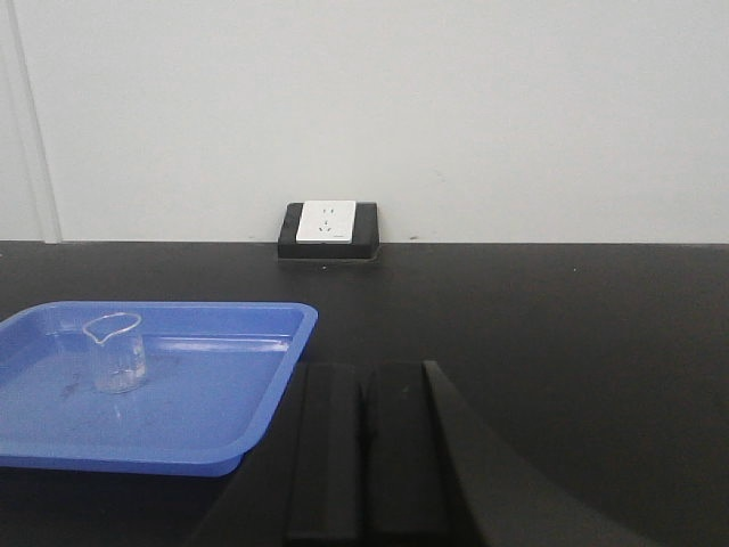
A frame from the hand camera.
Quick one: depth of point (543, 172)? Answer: Close to 848 mm.
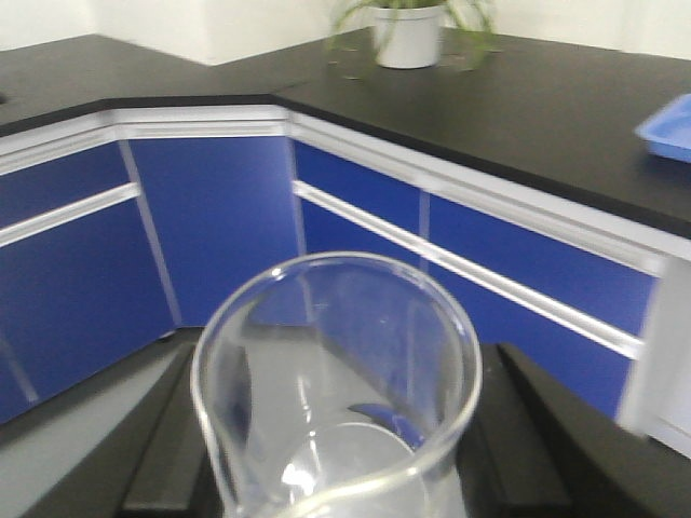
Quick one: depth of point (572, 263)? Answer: Close to 791 mm.
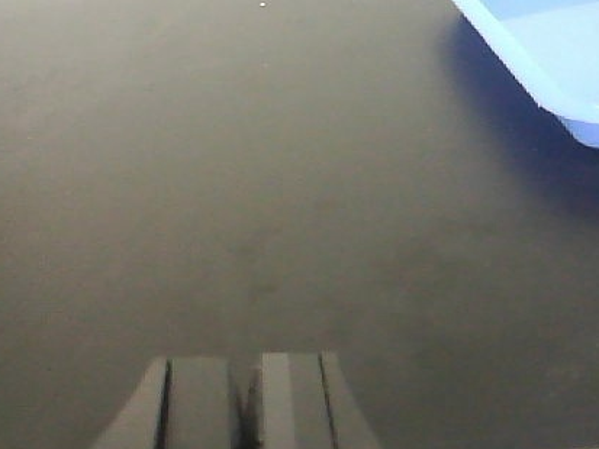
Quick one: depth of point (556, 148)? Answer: Close to 369 mm.
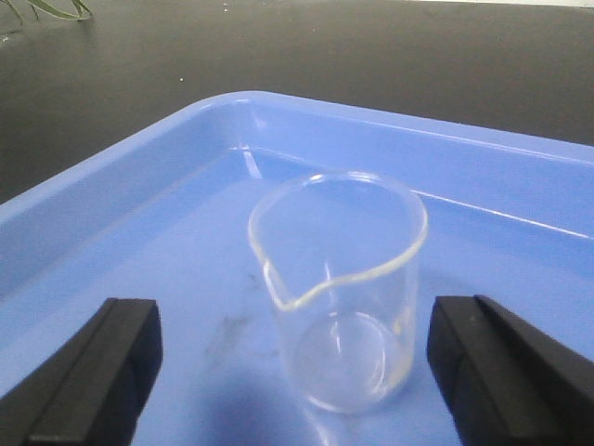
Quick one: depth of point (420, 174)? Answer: Close to 218 mm.
